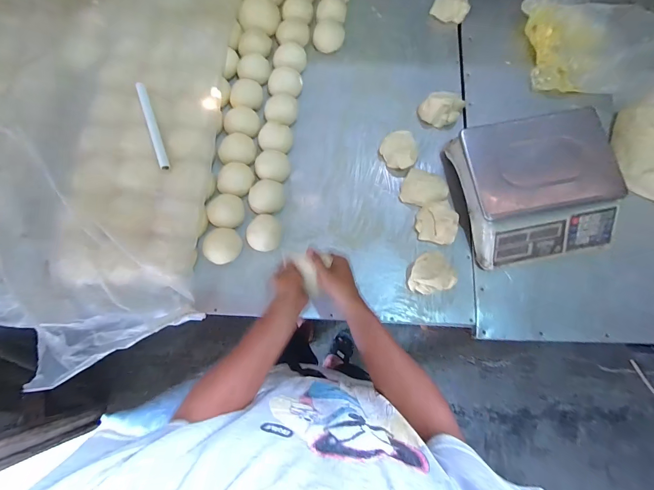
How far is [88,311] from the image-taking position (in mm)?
753

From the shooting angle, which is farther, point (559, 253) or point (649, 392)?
point (649, 392)

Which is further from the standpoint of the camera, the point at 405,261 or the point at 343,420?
the point at 405,261

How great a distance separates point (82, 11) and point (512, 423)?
7.347 ft

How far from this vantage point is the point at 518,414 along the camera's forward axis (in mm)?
1442

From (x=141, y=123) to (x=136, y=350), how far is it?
126.8 cm

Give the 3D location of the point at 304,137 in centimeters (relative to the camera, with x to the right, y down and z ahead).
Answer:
(-6.2, -29.0, 81.0)

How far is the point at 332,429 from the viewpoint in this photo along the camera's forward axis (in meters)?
0.34

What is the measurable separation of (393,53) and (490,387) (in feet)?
4.93

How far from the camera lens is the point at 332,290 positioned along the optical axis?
52.6 cm

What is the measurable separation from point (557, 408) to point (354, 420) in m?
1.62

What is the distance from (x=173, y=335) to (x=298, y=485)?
1677mm

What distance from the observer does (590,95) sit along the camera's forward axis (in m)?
0.80

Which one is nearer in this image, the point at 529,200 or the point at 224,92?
the point at 529,200

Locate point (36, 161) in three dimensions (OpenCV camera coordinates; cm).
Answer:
(-68.2, -19.5, 70.6)

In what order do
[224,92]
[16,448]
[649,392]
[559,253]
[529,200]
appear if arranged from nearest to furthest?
[529,200] → [559,253] → [224,92] → [16,448] → [649,392]

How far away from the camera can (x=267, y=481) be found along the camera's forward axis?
226mm

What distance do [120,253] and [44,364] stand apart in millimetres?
363

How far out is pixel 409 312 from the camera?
0.71 meters

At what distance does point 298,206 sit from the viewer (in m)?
0.78

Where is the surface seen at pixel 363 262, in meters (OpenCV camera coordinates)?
(0.090, 0.042, 0.747)

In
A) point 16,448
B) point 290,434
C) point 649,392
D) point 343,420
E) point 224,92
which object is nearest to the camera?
point 290,434

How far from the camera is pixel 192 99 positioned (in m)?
0.77
